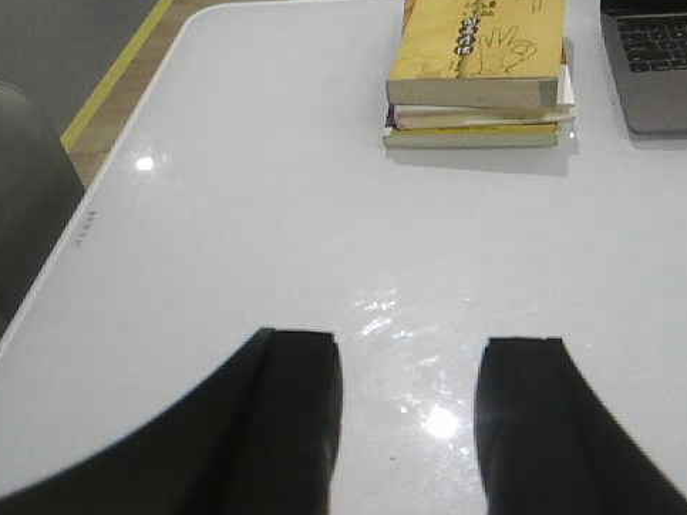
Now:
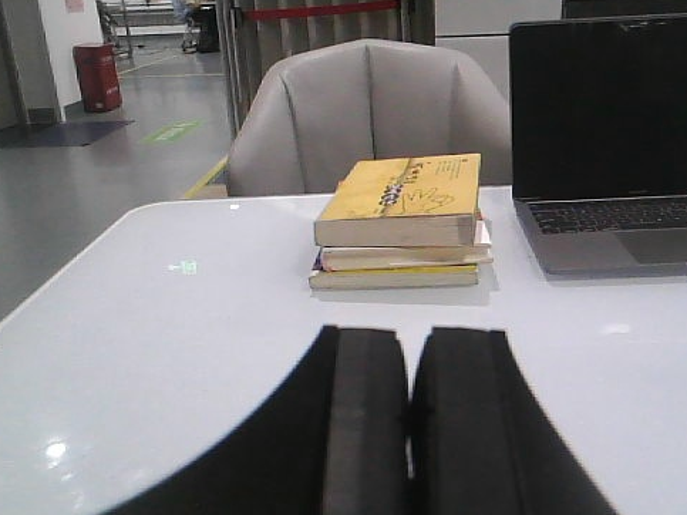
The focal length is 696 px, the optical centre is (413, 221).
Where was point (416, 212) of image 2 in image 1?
[494, 72]
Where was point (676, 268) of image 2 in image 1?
out of view
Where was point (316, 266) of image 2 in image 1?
[389, 121]
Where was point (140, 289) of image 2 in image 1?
[216, 138]
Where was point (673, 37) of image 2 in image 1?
out of view
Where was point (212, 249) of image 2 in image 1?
[280, 81]
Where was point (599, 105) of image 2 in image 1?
out of view
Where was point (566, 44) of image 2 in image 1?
out of view
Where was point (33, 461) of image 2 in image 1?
[155, 357]
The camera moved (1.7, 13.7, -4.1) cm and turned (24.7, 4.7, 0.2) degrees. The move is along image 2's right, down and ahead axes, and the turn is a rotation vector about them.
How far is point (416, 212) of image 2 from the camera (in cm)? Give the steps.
Match in image 1: (494, 72)
Lens distortion: small
Without the rotation = (494, 72) rotated by (-24.7, -4.7, -0.2) degrees = (436, 377)
Disparity in y = 377 − 212 = 165 px
Pixels from centre = 377 − 221 = 156 px
Depth = (focal length × move down − pixels from centre × move ahead) / disparity = (696 × 13.7 − 156 × (-4.1)) / 165 = (9535.2 − (-639.6)) / 165 = 10174.8 / 165 = 61.7 cm
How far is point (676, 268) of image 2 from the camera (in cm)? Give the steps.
Match in image 1: out of view, so can't triangulate
Estimated depth ≈ 63.1 cm
